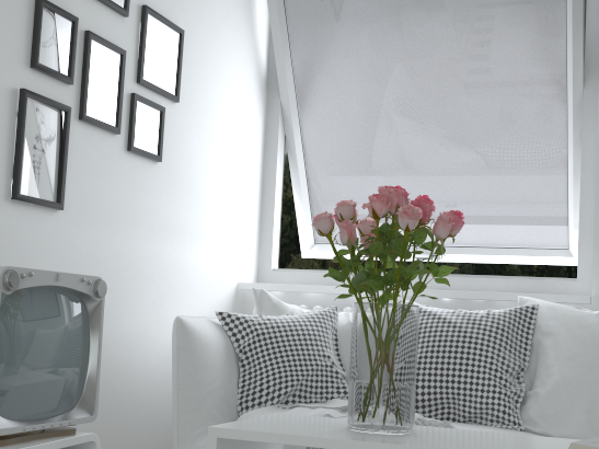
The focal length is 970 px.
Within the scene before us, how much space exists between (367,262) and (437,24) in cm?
186

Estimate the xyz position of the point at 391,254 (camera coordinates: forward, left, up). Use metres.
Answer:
(2.25, -0.21, -0.07)

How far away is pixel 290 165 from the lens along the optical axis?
447 cm

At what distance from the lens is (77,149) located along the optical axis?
2934 mm

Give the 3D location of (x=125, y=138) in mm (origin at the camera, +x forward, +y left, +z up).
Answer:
(3203, 573, 282)

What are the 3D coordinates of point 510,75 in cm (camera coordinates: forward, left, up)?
(401, -86, 61)

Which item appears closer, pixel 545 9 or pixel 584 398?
pixel 584 398

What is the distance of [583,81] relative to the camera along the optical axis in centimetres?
390

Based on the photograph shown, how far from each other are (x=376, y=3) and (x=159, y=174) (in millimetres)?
1272

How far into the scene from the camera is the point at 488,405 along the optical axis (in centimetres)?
317

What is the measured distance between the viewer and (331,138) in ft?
14.4

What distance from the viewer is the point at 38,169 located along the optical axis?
8.97ft

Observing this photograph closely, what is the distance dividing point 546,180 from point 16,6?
7.82ft

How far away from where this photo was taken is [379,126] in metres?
4.28

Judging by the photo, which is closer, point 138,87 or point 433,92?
point 138,87

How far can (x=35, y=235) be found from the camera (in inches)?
108

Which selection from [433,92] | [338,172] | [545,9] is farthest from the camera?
[338,172]

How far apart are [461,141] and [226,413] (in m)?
1.70

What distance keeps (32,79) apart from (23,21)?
0.16 metres

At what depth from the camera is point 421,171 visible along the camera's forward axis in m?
4.31

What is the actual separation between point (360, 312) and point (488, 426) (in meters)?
1.03

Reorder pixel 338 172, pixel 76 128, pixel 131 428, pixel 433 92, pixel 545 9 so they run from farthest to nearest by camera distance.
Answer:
pixel 338 172 → pixel 433 92 → pixel 545 9 → pixel 131 428 → pixel 76 128
